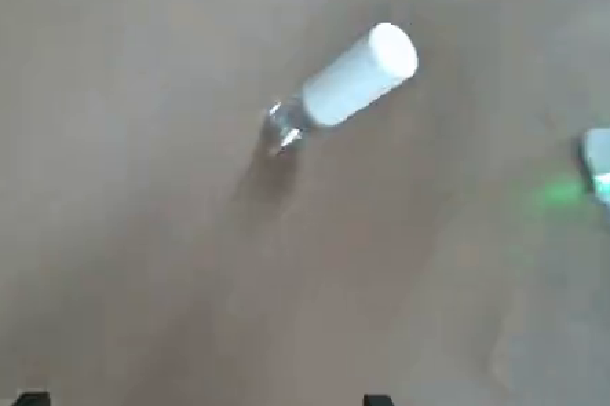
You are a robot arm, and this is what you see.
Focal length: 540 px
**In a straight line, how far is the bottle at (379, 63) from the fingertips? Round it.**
The bottle at (379, 63) is 17 inches away.

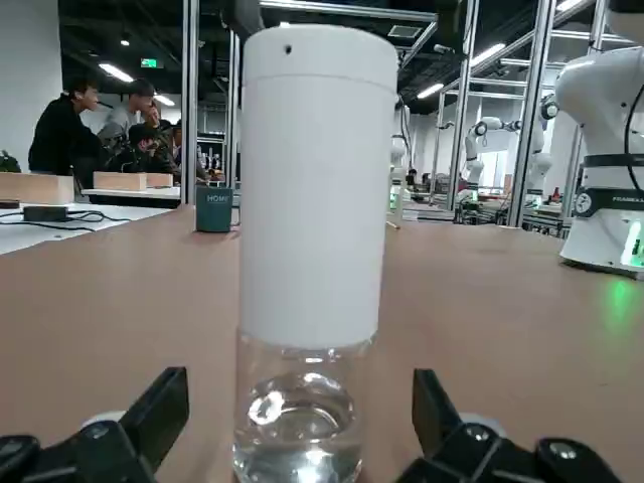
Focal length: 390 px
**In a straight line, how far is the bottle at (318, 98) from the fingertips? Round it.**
The bottle at (318, 98) is 4 inches away.

